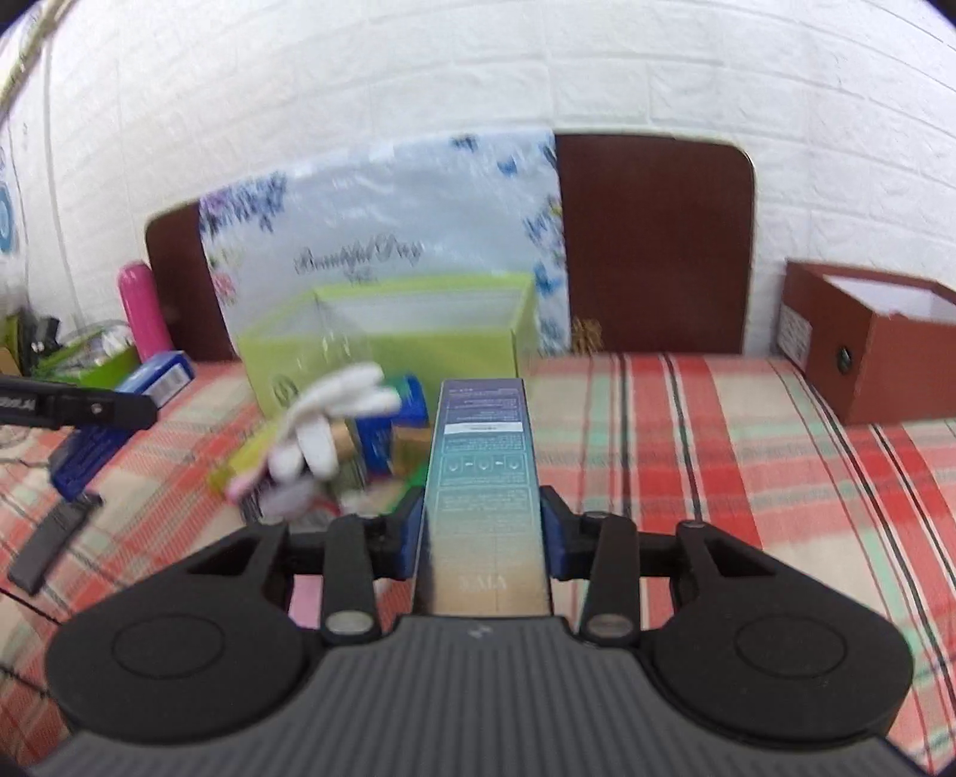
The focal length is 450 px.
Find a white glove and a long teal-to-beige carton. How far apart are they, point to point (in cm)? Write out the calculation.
White glove: pixel (335, 413), depth ≈ 31.0 cm
Long teal-to-beige carton: pixel (483, 479), depth ≈ 12.8 cm
Difference in the image plane ≈ 10.6 cm
Depth difference = 31.0 − 12.8 = 18.2 cm
Distance = √(difference in the image plane² + depth difference²) = √(10.6² + 18.2²) = 21.1 cm
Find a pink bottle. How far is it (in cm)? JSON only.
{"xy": [144, 311], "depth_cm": 53.4}
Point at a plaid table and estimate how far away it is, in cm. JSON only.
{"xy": [717, 455], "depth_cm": 31.2}
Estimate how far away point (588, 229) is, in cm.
42.9
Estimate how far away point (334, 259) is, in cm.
49.9
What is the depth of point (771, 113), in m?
0.333
